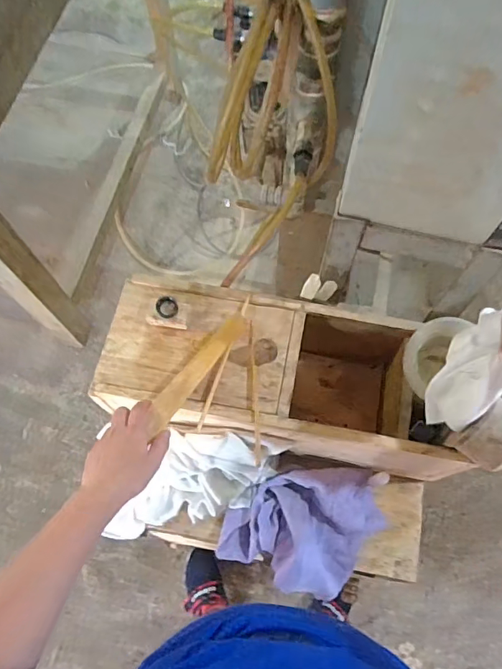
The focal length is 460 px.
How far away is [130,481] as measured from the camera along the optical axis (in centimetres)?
49.9

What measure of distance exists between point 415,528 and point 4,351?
4.292 ft

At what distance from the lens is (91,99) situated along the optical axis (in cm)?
182.6

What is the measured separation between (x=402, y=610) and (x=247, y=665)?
1073 millimetres

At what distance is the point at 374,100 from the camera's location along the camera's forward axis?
397 millimetres

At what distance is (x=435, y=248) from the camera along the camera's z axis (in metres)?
0.56

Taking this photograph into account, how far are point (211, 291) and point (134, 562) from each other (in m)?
0.90

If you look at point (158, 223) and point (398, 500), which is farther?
point (158, 223)

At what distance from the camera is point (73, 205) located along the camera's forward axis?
167.7cm

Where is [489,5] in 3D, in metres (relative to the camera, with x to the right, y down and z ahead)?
(0.157, -0.217, 0.309)

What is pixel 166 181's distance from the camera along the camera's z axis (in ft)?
5.61

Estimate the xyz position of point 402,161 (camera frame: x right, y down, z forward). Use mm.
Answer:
(147, -168, 451)

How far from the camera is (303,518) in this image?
2.304ft

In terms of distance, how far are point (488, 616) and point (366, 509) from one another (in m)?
0.76

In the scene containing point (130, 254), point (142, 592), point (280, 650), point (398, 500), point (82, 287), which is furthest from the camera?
point (130, 254)

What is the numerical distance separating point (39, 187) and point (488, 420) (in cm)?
158.1

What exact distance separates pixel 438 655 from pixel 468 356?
3.313 ft

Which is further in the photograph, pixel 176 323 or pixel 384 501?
pixel 384 501

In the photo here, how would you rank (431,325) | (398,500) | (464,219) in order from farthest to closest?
(398,500)
(431,325)
(464,219)

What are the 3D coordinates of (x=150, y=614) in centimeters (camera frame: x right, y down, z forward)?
(-25.6, 71.7, 118.0)

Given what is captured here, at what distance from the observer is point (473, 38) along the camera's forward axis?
33.0 centimetres

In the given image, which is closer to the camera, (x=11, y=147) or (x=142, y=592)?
(x=142, y=592)

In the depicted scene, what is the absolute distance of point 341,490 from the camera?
2.405 feet
